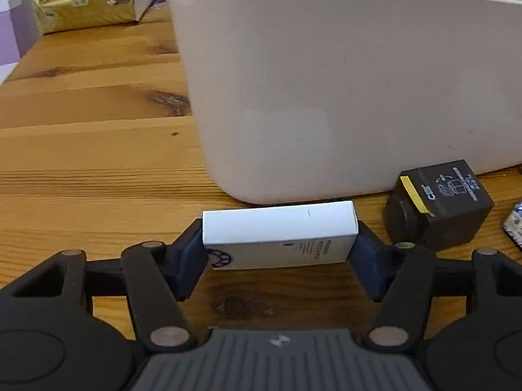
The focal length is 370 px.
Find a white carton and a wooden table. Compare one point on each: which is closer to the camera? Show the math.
White carton: pixel (280, 235), depth ~ 12.4 cm
Wooden table: pixel (70, 163), depth ~ 21.7 cm
Compare the depths: 12.4 < 21.7
Closer: white carton
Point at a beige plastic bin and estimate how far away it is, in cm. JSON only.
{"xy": [380, 73], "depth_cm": 13.2}
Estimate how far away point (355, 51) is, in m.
0.123
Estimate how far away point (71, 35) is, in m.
0.373
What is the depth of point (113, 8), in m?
0.371
